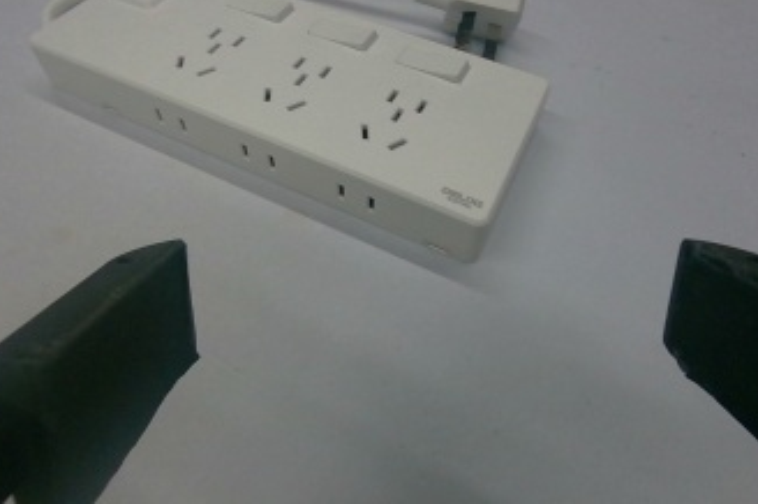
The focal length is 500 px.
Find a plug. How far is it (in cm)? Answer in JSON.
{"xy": [484, 10], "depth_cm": 23.8}
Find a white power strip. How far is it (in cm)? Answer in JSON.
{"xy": [361, 114], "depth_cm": 19.8}
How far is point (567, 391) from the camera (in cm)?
16.3
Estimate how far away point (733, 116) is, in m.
0.24
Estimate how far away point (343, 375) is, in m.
0.16
